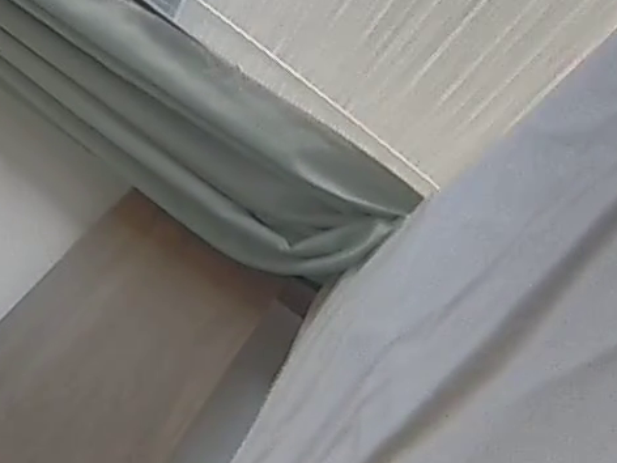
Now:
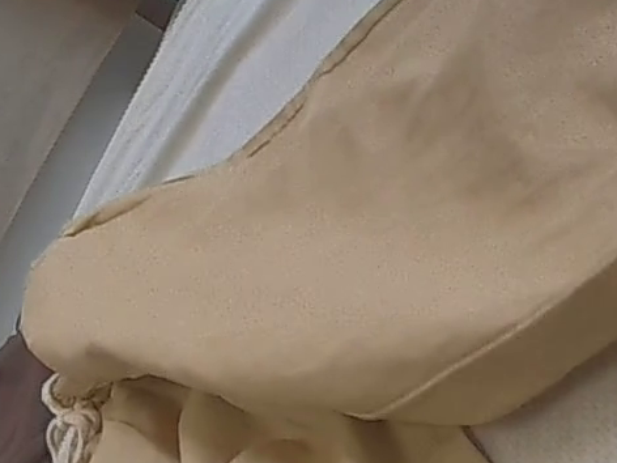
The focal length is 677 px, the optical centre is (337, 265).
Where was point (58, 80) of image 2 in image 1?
[193, 369]
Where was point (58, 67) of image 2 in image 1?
[193, 355]
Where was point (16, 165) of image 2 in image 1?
[143, 455]
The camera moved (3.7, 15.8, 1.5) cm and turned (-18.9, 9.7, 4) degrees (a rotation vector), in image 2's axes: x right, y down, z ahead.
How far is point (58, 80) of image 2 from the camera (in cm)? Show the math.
In image 1: (193, 369)
Lens distortion: too large to triangulate
Depth by eye: about 119.9 cm
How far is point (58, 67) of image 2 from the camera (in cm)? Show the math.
In image 1: (193, 355)
Lens distortion: too large to triangulate
Depth by eye: about 120.5 cm
